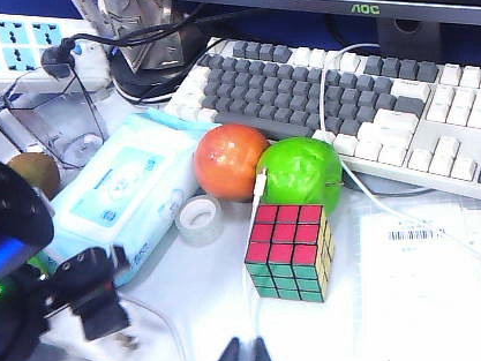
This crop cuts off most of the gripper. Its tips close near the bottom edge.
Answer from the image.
Identify whether the paper sheet at (x=461, y=293) is left or right of the gripper in the image.
1. left
2. right
2.
How far would my fingertips travel in a straight line to get to the monitor at (x=365, y=9)?
1. 761 millimetres
2. 362 millimetres
3. 525 millimetres
2.
How much more forward travel do the fingers need to be level with the paper sheet at (x=461, y=293)?
1. 134 millimetres
2. 228 millimetres
3. 388 millimetres
4. 660 millimetres
2.
